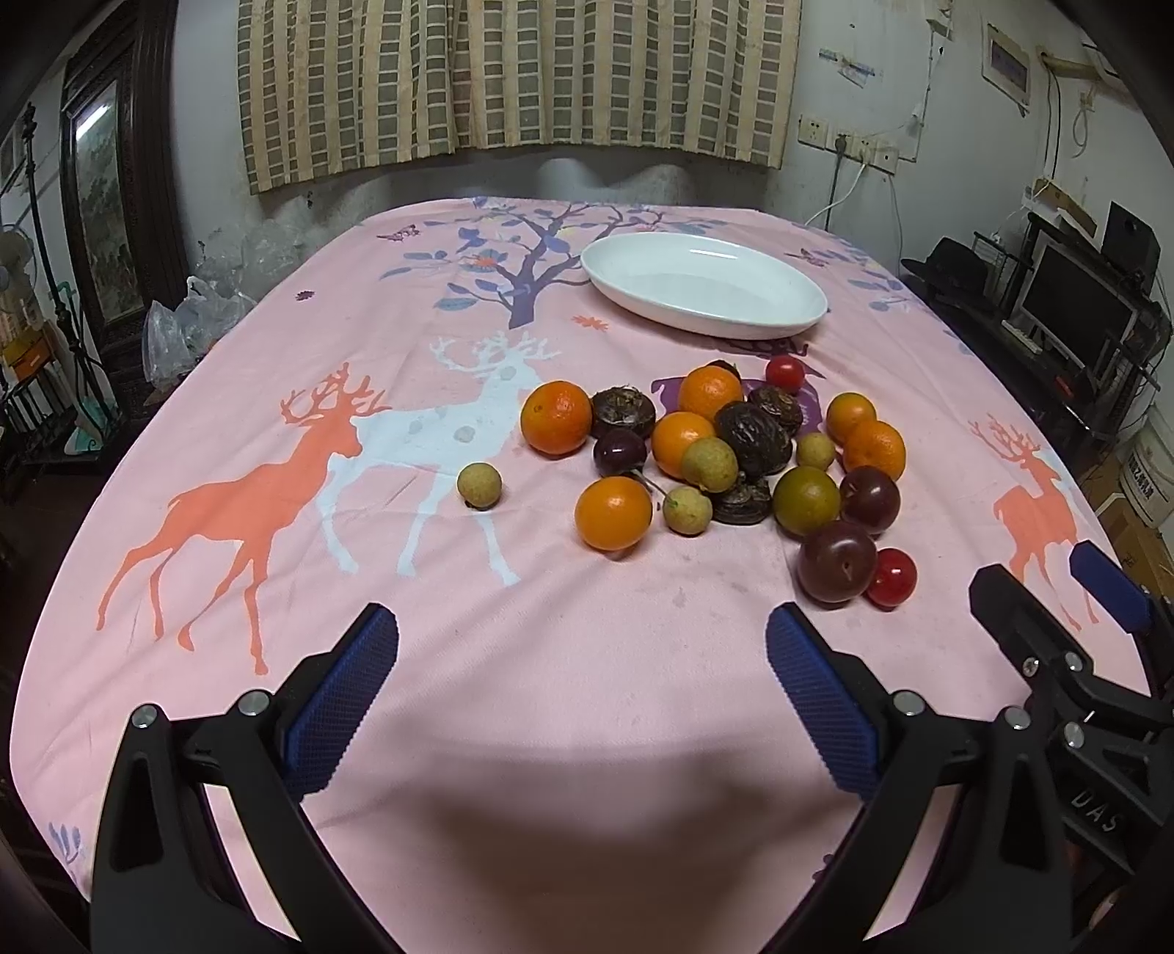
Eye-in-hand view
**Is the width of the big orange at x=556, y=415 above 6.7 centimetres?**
nope

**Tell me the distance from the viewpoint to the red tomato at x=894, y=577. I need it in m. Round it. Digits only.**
0.18

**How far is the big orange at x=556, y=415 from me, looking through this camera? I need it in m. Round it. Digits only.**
0.25

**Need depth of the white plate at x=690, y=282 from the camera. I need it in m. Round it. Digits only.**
0.45

